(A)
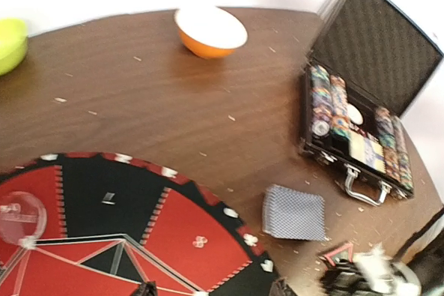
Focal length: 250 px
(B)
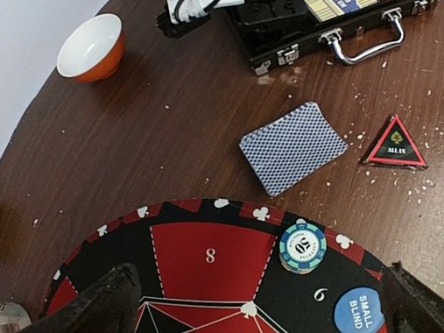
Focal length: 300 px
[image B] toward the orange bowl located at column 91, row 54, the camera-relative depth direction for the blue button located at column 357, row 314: farther
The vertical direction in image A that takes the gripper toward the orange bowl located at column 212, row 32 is up.
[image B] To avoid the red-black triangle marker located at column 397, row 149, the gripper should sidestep left.
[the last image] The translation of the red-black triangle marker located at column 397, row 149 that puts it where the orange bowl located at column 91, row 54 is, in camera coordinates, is 399 mm left, 140 mm up and 127 mm forward.
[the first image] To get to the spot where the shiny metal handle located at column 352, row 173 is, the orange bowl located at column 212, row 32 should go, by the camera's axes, 233 mm right, 250 mm down and 36 mm back.
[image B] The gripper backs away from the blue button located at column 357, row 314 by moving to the left.
